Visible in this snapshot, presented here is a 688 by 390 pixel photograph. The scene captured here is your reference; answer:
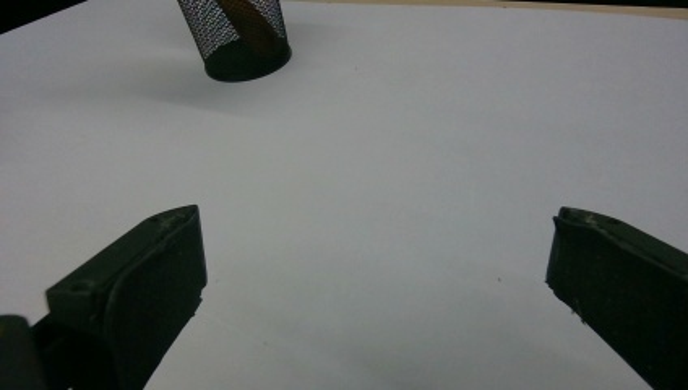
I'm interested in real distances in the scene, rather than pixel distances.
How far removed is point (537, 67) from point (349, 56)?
159 millimetres

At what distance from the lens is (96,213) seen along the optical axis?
21.4cm

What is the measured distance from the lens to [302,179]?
217 mm

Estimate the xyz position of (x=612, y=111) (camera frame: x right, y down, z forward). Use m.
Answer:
(0.179, -0.055, 0.232)

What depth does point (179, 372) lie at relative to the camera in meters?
0.144

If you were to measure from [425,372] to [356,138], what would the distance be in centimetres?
15.0

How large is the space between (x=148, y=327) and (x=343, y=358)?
94 millimetres

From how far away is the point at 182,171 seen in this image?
23.4 cm

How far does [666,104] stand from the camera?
232mm

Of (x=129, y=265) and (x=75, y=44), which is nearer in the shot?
(x=129, y=265)

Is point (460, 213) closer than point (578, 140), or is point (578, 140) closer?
point (460, 213)

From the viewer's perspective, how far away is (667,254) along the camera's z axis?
6.1 centimetres

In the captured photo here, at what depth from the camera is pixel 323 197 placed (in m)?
0.204

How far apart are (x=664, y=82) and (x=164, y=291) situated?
13.16 inches

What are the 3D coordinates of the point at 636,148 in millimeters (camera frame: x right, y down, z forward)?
(173, -27, 207)

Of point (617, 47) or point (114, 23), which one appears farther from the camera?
point (114, 23)

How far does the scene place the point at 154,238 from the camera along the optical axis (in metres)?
0.070
